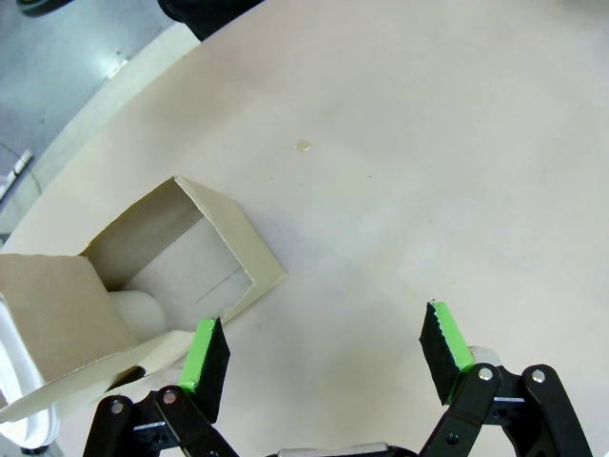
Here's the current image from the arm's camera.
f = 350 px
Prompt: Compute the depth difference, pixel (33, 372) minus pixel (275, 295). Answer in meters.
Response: -0.167

